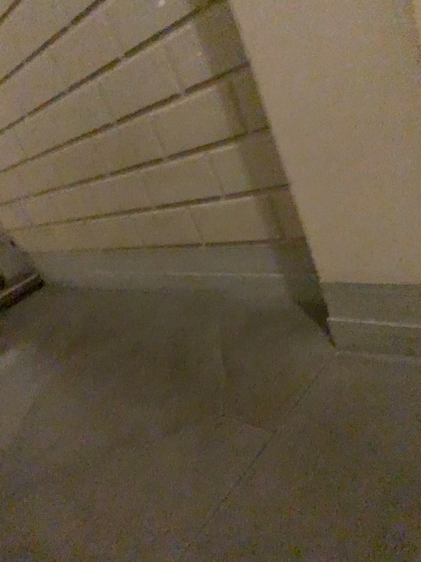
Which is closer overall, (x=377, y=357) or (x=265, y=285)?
(x=377, y=357)

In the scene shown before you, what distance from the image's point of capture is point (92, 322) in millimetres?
3498

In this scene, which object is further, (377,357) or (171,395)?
(171,395)

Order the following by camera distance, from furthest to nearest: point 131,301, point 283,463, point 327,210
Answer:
point 131,301 > point 327,210 > point 283,463

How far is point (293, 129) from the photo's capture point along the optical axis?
5.32ft

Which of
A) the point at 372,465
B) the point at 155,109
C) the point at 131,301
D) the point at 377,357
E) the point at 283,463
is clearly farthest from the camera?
the point at 131,301

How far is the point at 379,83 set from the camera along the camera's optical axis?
1352 millimetres

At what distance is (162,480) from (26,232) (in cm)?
337

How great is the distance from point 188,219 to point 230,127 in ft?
2.44

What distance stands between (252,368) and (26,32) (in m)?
2.44

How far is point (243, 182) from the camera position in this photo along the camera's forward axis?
7.73 ft

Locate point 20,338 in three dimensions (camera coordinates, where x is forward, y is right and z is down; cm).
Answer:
(380, -155, 51)

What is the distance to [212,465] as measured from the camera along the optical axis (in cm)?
171

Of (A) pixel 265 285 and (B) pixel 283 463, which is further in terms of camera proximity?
(A) pixel 265 285

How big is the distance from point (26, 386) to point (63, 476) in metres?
1.11

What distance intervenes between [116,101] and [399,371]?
2.04 metres

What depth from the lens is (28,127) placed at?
345 centimetres

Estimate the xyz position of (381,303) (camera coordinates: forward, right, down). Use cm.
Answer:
(176, 65, 11)

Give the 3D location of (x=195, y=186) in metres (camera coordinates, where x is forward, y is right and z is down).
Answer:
(2.63, -0.08, -0.50)

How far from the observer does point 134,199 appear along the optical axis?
307 cm

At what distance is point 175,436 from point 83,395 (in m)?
0.83

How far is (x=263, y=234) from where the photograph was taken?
248 cm

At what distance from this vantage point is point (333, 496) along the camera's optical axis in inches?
55.1
